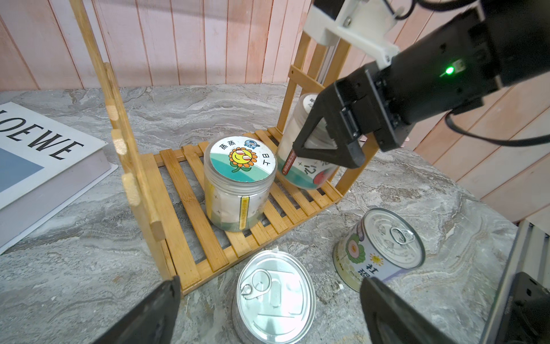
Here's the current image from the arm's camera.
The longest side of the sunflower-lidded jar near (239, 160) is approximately 110 mm.
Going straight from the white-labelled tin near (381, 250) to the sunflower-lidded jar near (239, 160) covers 179 mm.
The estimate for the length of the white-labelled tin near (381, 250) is 105 mm.
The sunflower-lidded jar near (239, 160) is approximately 72 mm in width.
